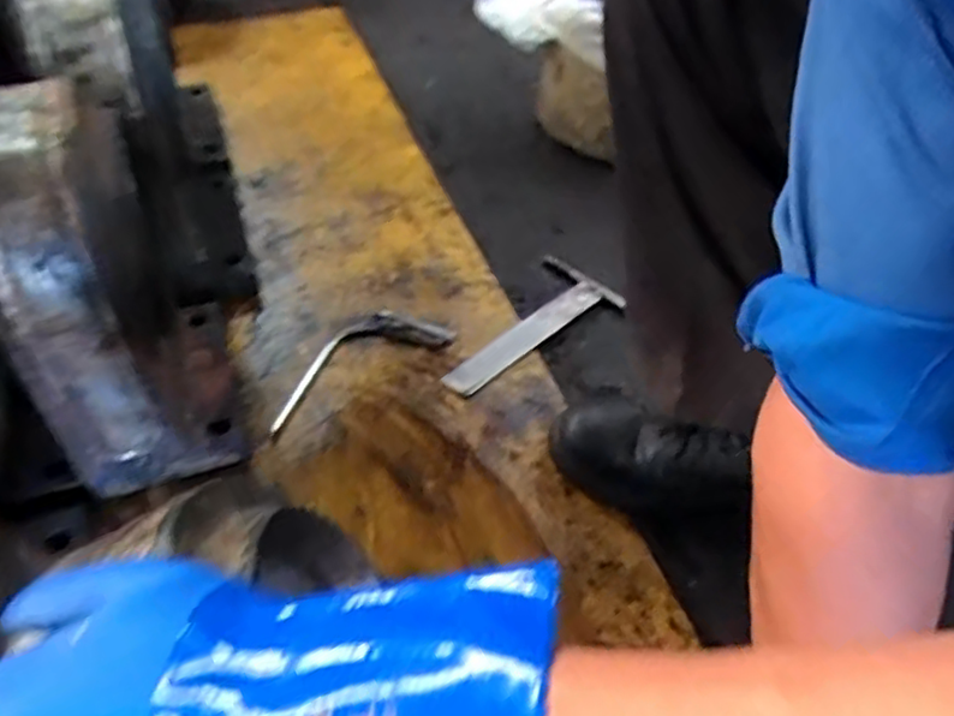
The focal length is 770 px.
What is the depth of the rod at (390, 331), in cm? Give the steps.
Opposite edges: (269, 429), (452, 330)
Real size ≈ 21.7 cm
Apparent size = √((452 - 269)² + (429 - 330)²) = 208 px
Depth = focal length · real size / apparent size = 770 · 21.7 / 208 = 80.3 cm
